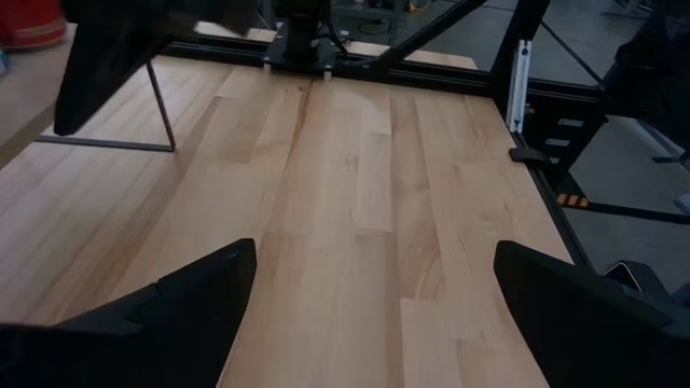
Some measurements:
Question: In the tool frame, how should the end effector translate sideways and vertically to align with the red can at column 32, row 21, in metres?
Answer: Move 0.258 m to the left and 0.093 m up.

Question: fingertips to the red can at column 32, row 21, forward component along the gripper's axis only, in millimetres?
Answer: 205 mm more.

